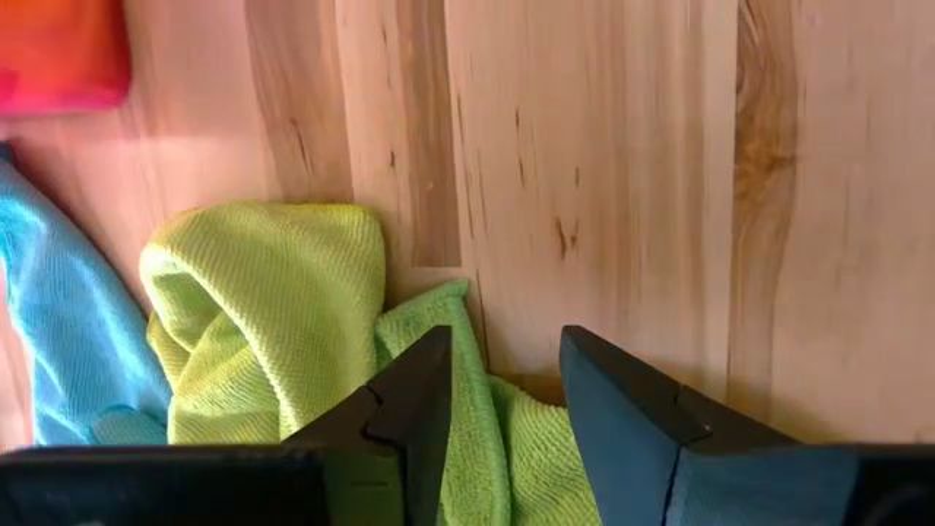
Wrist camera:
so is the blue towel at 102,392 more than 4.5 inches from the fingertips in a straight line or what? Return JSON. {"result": true}
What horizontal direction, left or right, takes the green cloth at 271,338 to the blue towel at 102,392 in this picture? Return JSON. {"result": "left"}
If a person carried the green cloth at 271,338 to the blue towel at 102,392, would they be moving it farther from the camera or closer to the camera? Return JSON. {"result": "farther"}
